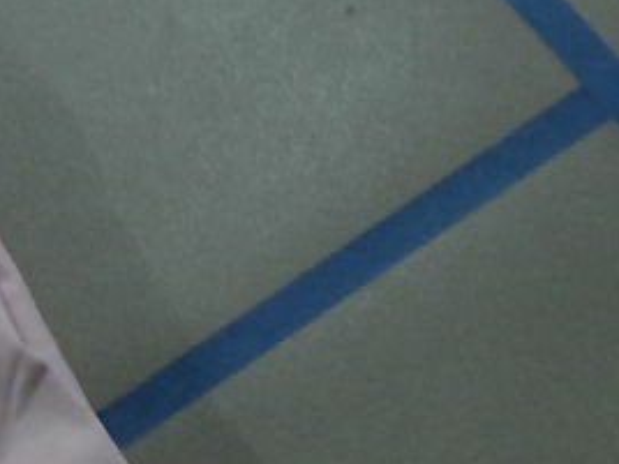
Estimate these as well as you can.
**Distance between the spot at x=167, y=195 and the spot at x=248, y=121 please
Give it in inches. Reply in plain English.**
Estimated: 1.0 inches.

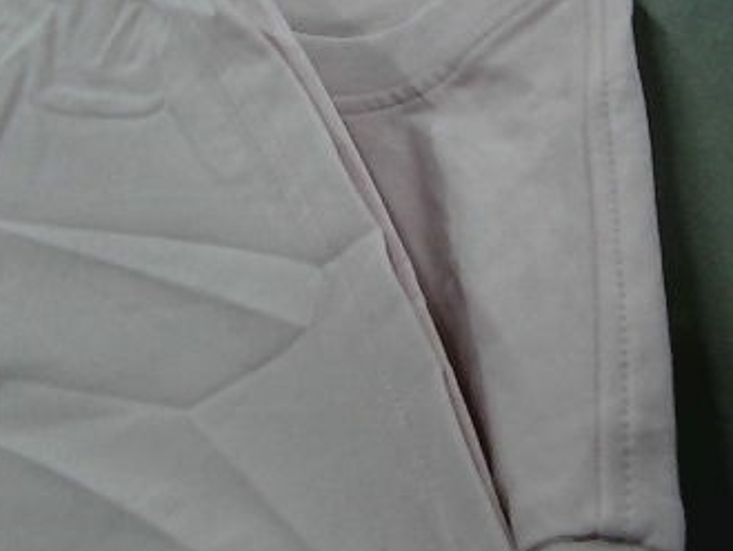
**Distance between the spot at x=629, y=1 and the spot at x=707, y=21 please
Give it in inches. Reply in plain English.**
Estimated: 0.7 inches.

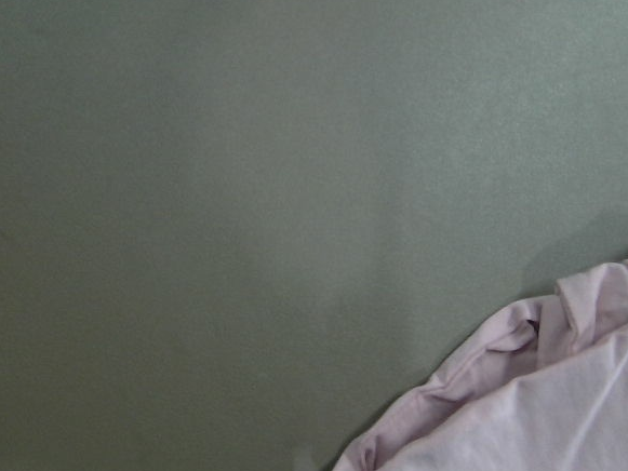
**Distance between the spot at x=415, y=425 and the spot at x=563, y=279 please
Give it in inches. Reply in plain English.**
Estimated: 2.8 inches.

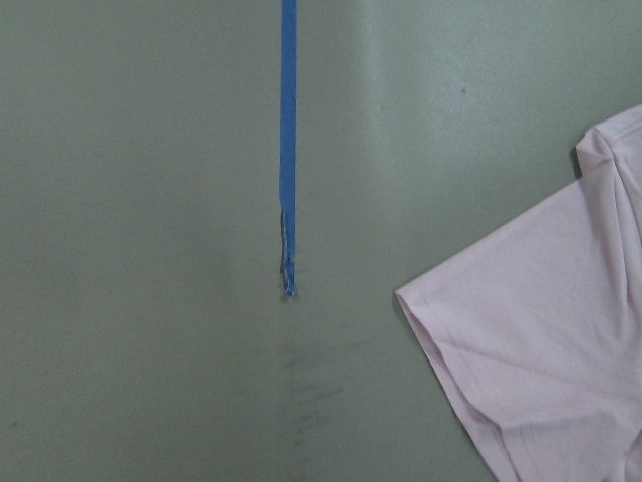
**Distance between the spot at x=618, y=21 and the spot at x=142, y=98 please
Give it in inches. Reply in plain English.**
Estimated: 13.8 inches.

